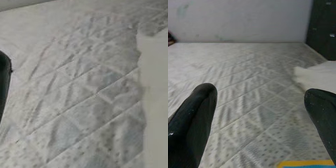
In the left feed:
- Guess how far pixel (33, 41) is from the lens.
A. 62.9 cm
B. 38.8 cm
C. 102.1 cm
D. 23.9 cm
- C
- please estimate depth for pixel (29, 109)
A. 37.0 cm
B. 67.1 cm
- B
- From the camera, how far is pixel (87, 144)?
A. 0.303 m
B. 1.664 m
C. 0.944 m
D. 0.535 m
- D
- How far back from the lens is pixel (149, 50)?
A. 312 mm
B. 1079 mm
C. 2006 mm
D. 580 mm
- D
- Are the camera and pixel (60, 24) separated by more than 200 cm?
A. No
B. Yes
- A
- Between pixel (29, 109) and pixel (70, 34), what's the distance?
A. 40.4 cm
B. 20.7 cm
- A
